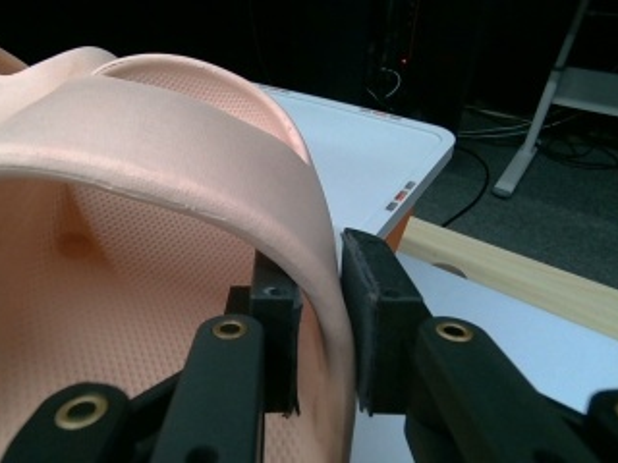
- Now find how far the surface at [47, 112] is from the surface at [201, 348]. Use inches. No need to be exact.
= 2
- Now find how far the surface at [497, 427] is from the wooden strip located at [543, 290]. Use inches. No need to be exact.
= 19
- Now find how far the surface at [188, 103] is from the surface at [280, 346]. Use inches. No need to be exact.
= 2
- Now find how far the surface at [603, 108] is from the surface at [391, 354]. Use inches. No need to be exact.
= 80
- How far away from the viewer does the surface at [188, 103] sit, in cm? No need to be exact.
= 9
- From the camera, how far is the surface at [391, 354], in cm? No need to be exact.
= 8
